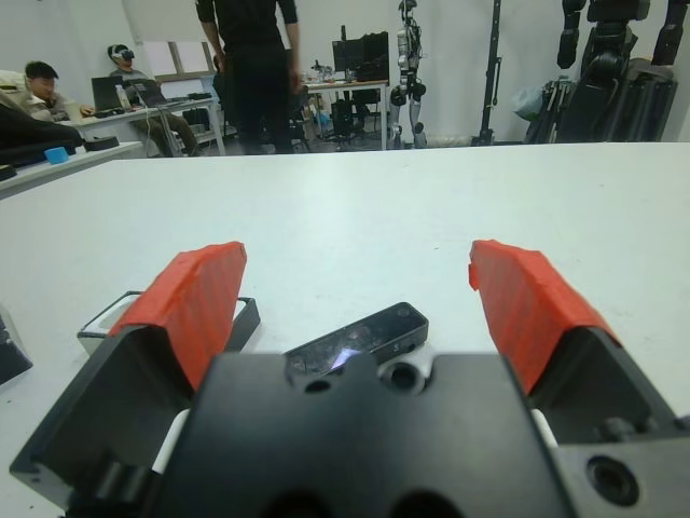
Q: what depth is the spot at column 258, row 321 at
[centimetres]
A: 22.6 cm
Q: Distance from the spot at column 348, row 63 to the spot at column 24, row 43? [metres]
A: 2.327 m
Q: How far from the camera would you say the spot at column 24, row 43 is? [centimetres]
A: 205.3 cm
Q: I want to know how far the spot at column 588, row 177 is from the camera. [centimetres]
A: 44.5 cm
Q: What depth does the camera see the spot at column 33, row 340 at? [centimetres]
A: 23.1 cm
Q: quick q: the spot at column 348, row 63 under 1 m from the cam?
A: nope
